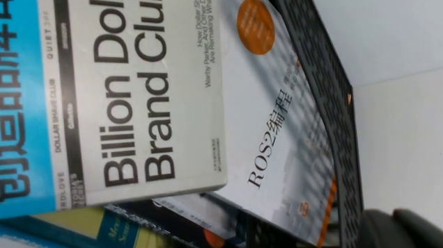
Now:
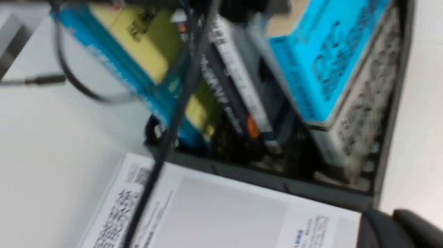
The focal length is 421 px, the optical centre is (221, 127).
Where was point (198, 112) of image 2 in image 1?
[154, 241]
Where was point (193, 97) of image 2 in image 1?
[142, 230]
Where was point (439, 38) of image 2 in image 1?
[376, 77]
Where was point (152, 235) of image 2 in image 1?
out of view
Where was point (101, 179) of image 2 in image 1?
out of view
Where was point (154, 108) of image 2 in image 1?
out of view
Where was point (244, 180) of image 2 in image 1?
out of view
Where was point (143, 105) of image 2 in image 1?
hidden
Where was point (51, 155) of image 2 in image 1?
out of view
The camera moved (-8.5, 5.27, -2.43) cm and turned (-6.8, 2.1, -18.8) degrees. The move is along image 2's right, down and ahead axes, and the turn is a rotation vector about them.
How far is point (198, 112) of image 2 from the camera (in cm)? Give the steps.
Same point in image 1: (154, 241)
Lens distortion: small
Without the rotation = (154, 241) rotated by (6.8, -2.1, 18.8) degrees = (115, 161)
Disparity in x = 115 − 198 = -83 px
Pixels from centre = 115 − 221 = -106 px
Depth = (focal length × move right − pixels from centre × move ahead) ÷ disparity = (421 × (-8.5) − (-106) × (-2.43)) ÷ (-83) = (-3578.5 − 257.58) ÷ (-83) = -3836.08 ÷ (-83) = 46.2 cm
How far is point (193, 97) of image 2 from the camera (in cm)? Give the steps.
Same point in image 1: (142, 230)
Lens distortion: small
Without the rotation = (142, 230) rotated by (6.8, -2.1, 18.8) degrees = (107, 147)
Disparity in x = 107 − 193 = -86 px
Pixels from centre = 107 − 221 = -114 px
Depth = (focal length × move right − pixels from centre × move ahead) ÷ disparity = (421 × (-8.5) − (-114) × (-2.43)) ÷ (-86) = (-3578.5 − 277.02) ÷ (-86) = -3855.52 ÷ (-86) = 44.8 cm
